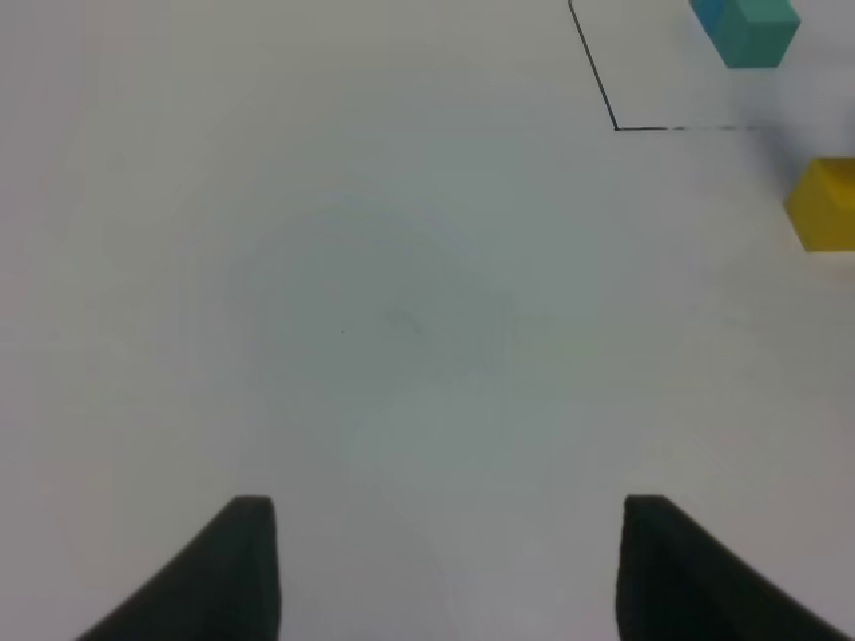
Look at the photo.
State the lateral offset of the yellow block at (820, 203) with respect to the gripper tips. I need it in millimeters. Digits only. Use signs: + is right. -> +221
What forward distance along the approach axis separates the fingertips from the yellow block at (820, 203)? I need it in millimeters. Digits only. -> 357
